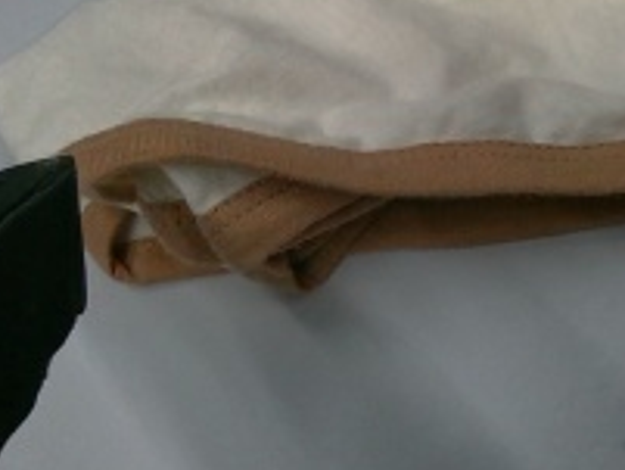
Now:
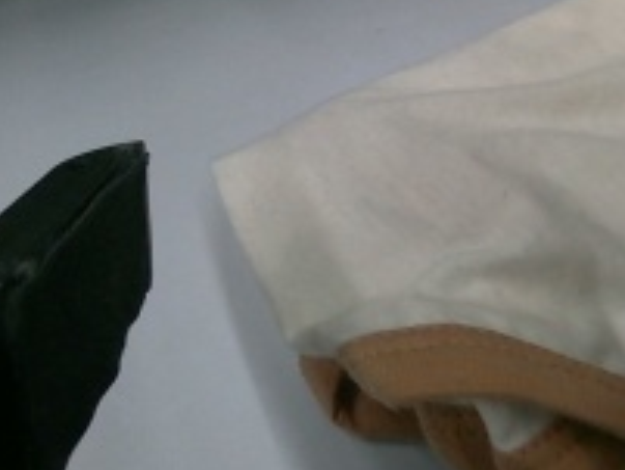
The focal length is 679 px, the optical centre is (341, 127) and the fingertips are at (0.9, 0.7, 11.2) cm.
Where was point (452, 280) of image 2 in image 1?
[168, 105]
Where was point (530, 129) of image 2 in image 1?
out of view
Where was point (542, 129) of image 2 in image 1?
out of view
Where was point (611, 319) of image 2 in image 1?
[316, 115]
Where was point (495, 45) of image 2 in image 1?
out of view
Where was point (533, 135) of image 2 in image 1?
out of view
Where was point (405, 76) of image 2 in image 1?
out of view
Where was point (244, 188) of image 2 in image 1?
[2, 88]
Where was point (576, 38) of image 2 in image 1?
out of view
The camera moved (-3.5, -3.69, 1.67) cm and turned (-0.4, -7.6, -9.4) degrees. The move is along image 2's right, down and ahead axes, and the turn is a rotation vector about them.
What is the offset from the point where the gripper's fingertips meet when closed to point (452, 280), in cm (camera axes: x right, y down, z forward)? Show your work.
In image 1: (168, 105)
Lens distortion: small
Without the rotation = (168, 105) rotated by (0.4, 7.6, 9.4) degrees = (267, 81)
Parallax in y = 81 - 280 = -199 px
Pixels from centre = 81 - 127 = -46 px
Depth = (focal length × move down - pixels from centre × move ahead) / parallax = (679 × (-3.69) - (-46) × 1.67) / (-199) = (-2505.51 - (-76.82)) / (-199) = -2428.69 / (-199) = 12.2 cm
Right of the camera = (x - centre x) × depth / focal length = (452 - 341) × 12.2 / 679 = 2.0 cm
Down from the camera = (y - centre y) × depth / focal length = (280 - 127) × 12.2 / 679 = 2.7 cm
From the fingertips = (right, down, depth) - fingertips = (2.0, 2.7, 12.2) - (0.9, 0.7, 11.2) = (1.1, 2.0, 1.0) cm
Would the fingertips close on that exact spot? no
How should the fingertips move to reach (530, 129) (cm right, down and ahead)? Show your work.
In image 1: out of view, so can't triangulate
Depth by eye ≈ 14.9 cm
Right of the camera = (x - centre x) × depth / focal length = (530 - 341) × 14.9 / 679 = 4.1 cm
Down from the camera = (y - centre y) × depth / focal length = (129 - 127) × 14.9 / 679 = 0.0 cm
From the fingertips = (right, down, depth) - fingertips = (4.1, 0.0, 14.9) - (0.9, 0.7, 11.2) = (3.2, -0.7, 3.7) cm
Would the fingertips close on that exact spot? no
